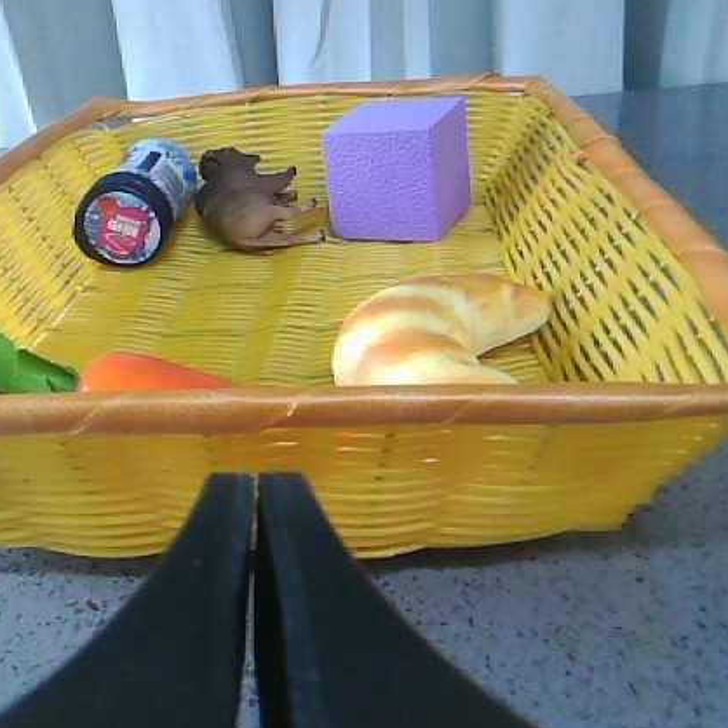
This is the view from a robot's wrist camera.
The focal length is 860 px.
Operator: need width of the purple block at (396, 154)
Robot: About 7.7 centimetres, judging by the image.
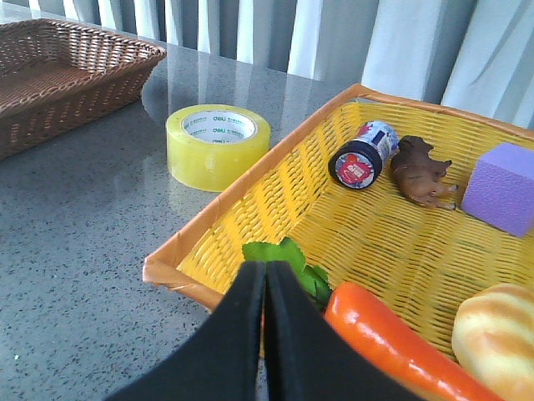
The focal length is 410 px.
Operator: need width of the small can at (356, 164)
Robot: About 4.2 centimetres, judging by the image.
